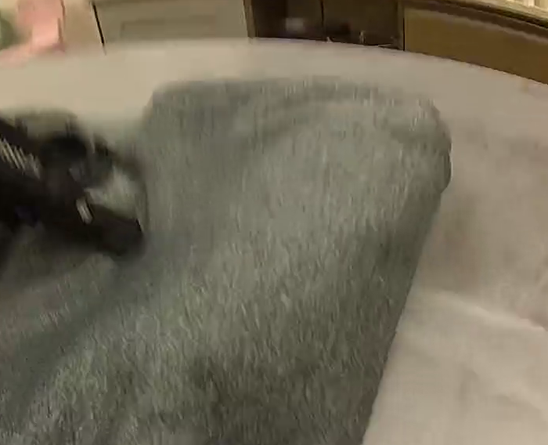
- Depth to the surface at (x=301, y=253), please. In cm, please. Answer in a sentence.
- The scene depth at the surface at (x=301, y=253) is 14.7 cm.
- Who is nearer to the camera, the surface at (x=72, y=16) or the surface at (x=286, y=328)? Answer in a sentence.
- Between the surface at (x=72, y=16) and the surface at (x=286, y=328), the one that comes first in depth is the surface at (x=286, y=328).
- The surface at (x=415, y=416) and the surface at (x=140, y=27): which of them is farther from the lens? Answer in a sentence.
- Between the surface at (x=415, y=416) and the surface at (x=140, y=27), the one lying at greater depth is the surface at (x=140, y=27).
